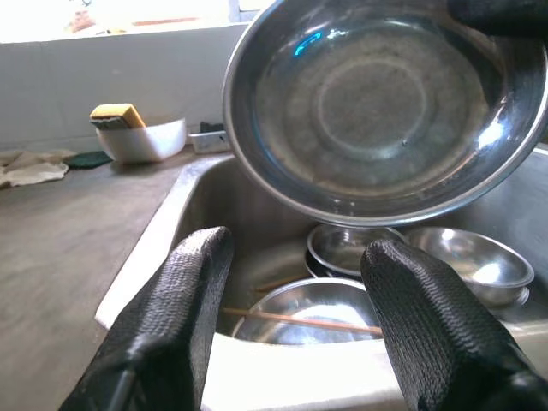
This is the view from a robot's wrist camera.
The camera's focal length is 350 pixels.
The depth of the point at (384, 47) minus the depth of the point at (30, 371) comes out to two inches.
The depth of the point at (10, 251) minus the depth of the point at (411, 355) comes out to eight inches.
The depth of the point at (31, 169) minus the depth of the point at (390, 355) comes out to eighteen inches.
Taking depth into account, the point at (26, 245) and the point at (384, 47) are thirteen inches apart.
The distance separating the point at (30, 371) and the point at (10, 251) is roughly seven inches.
